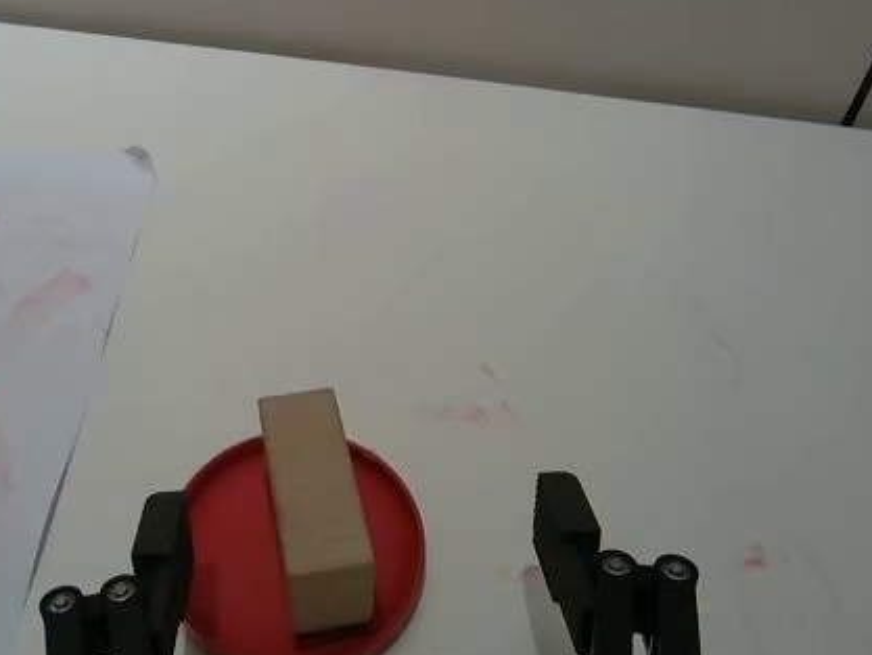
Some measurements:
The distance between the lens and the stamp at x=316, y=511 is 17.6 centimetres.
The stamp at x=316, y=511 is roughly 1.8 centimetres across.
